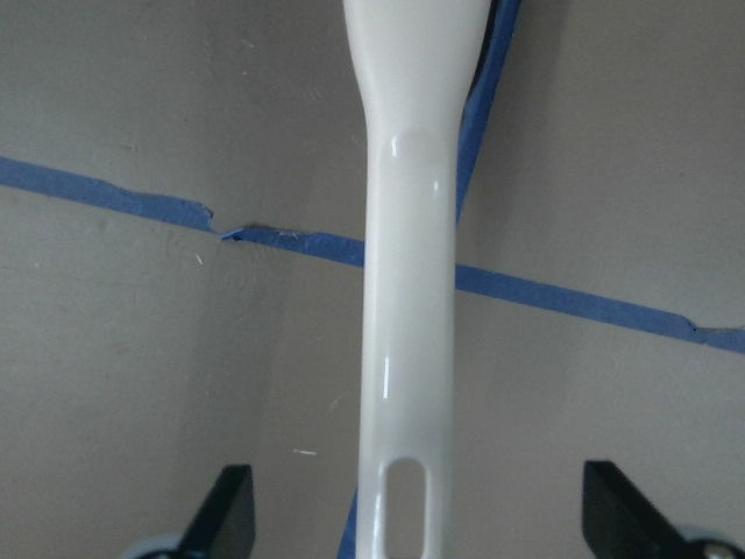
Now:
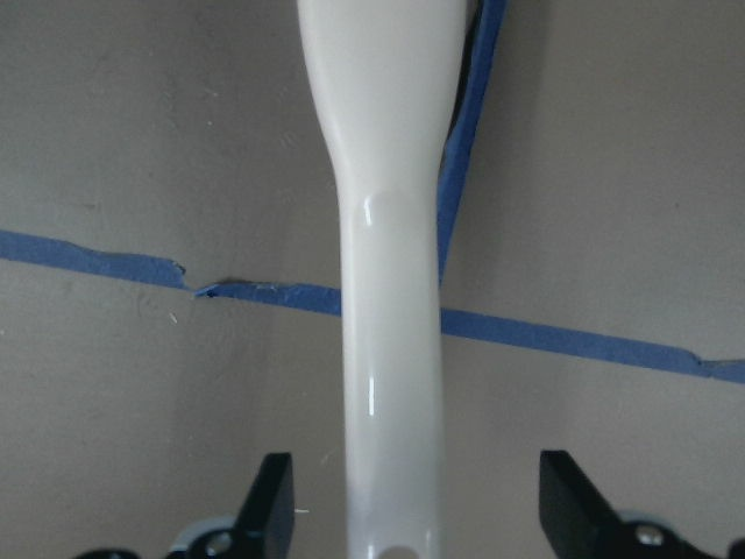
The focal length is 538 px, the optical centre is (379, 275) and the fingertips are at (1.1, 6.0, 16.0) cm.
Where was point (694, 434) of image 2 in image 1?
[686, 399]
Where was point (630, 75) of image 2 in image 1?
[643, 47]
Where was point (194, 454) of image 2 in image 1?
[212, 393]
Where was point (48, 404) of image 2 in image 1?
[76, 337]
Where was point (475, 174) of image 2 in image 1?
[492, 135]
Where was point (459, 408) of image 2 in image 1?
[464, 360]
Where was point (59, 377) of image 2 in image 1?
[88, 311]
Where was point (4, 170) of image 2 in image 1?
[48, 108]
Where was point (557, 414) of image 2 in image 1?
[556, 371]
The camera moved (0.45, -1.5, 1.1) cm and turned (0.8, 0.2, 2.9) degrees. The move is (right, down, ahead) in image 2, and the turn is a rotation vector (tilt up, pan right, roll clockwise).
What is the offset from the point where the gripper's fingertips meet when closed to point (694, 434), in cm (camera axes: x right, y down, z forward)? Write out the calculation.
In image 1: (686, 399)
Lens distortion: small
Without the rotation = (686, 399) rotated by (-0.8, -0.2, -2.9) degrees = (691, 391)
Disparity in y = 391 - 434 = -43 px
Pixels from centre = 391 - 275 = 116 px
Depth = (focal length · move down - pixels from centre · move ahead) / disparity = (538 · (-1.5) - 116 · 1.1) / (-43) = (-807 - 127.6) / (-43) = -934.6 / (-43) = 21.7 cm
Right of the camera = (x - centre x) · depth / focal length = (694 - 379) · 21.7 / 538 = 12.7 cm
Down from the camera = (y - centre y) · depth / focal length = (434 - 275) · 21.7 / 538 = 6.4 cm
From the fingertips = (right, down, depth) - fingertips = (12.7, 6.4, 21.7) - (1.1, 6.0, 16.0) = (11.6, 0.4, 5.7) cm
Between the fingers? no
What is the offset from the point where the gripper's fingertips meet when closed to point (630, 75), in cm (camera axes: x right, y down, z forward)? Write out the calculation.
In image 1: (643, 47)
Lens distortion: small
Without the rotation = (643, 47) rotated by (-0.8, -0.2, -2.9) degrees = (628, 43)
Disparity in y = 43 - 75 = -32 px
Pixels from centre = 43 - 275 = -232 px
Depth = (focal length · move down - pixels from centre · move ahead) / disparity = (538 · (-1.5) - (-232) · 1.1) / (-32) = (-807 - (-255.2)) / (-32) = -551.8 / (-32) = 17.2 cm
Right of the camera = (x - centre x) · depth / focal length = (630 - 379) · 17.2 / 538 = 8.0 cm
Down from the camera = (y - centre y) · depth / focal length = (75 - 275) · 17.2 / 538 = -6.4 cm
From the fingertips = (right, down, depth) - fingertips = (8.0, -6.4, 17.2) - (1.1, 6.0, 16.0) = (6.9, -12.4, 1.2) cm
Between the fingers? no
